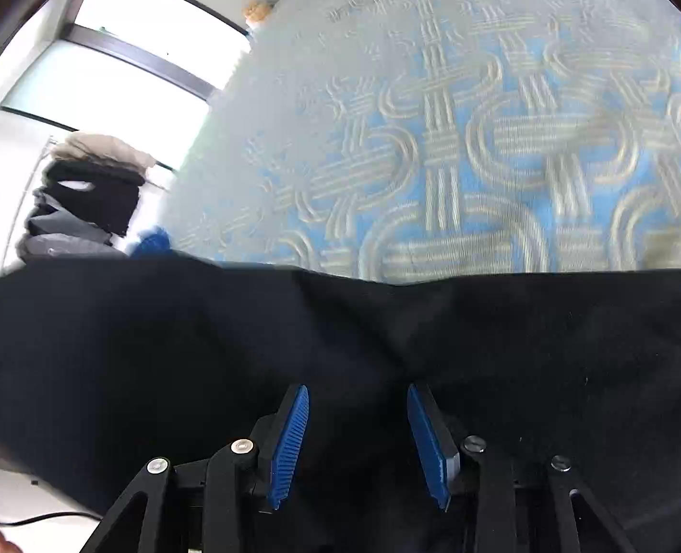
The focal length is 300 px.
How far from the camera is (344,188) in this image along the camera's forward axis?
0.209 meters

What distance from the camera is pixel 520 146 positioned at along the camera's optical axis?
0.444 ft

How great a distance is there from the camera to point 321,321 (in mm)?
154

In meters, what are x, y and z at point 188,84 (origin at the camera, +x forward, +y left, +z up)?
(1.842, 1.256, 1.621)

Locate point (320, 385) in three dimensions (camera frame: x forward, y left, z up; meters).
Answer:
(0.140, 0.010, -0.053)

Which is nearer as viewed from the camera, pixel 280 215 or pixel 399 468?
pixel 399 468

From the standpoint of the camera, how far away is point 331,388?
138mm

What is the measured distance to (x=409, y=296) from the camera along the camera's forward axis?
14.0 centimetres

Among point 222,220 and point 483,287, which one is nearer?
point 483,287

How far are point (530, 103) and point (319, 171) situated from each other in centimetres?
16.7

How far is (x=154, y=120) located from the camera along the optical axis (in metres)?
1.728

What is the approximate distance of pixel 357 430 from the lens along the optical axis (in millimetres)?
127

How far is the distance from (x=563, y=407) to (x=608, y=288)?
56 millimetres

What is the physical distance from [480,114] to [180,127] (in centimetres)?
249.5

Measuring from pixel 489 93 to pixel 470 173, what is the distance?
0.238ft

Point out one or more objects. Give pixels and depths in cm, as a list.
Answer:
- pants (500, 351): 11.0 cm

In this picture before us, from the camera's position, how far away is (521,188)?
130mm

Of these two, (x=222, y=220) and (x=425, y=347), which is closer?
(x=425, y=347)
